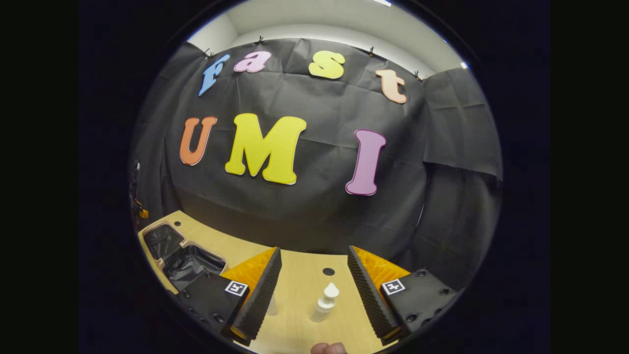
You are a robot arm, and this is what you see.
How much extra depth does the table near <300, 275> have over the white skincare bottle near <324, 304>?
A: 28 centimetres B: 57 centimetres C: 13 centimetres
A
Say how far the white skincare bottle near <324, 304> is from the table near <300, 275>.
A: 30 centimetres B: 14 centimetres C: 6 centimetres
A
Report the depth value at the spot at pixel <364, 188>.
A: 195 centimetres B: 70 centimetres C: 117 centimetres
B
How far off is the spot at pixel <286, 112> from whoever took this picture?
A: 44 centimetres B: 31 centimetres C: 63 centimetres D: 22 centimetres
C
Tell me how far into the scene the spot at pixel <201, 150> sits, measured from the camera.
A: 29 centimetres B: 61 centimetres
B
